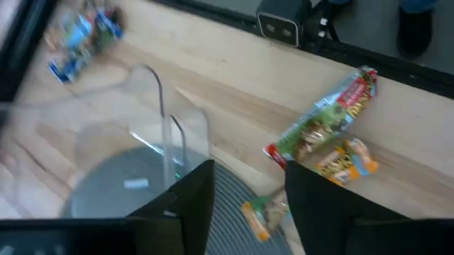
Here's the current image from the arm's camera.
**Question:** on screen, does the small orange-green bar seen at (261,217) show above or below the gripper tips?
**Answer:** The small orange-green bar seen at (261,217) appears below the gripper tips in the image.

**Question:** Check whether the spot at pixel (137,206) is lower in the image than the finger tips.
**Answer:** Yes.

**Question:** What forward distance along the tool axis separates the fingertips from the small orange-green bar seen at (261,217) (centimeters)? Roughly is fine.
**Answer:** Still 9 centimeters.

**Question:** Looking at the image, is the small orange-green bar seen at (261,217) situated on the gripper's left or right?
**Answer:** My answer: right.

